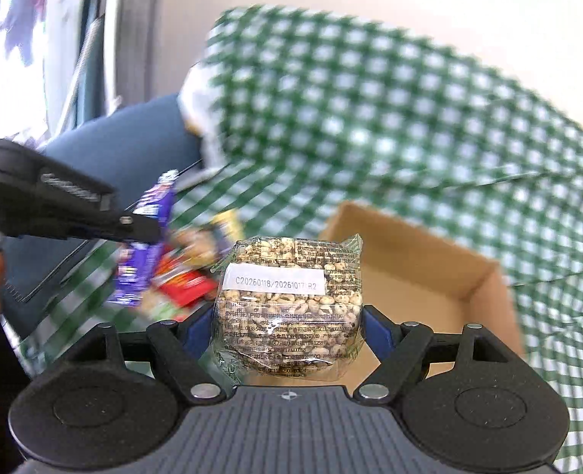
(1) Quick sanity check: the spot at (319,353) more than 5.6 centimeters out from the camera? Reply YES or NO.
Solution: YES
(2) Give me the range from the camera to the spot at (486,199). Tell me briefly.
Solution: 54.4 centimeters.
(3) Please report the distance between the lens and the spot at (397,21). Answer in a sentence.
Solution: The depth is 55.1 centimeters.
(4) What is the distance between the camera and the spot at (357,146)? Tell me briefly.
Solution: 58.3 centimeters or so.
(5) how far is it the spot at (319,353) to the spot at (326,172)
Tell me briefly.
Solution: About 55.1 centimeters, straight-line.
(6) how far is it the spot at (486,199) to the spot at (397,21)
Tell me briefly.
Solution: Around 50.6 centimeters.
